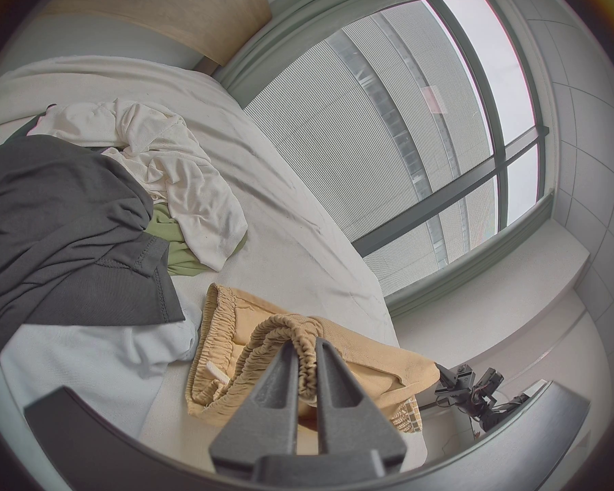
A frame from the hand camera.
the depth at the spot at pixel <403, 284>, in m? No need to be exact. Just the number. 1.71
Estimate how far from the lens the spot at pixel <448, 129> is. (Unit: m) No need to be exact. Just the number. 0.94
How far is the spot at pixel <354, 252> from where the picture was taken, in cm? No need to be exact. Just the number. 124
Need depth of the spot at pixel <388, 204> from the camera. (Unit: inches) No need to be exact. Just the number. 52
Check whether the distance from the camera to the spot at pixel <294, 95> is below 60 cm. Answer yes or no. no
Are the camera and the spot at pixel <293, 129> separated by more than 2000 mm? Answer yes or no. no
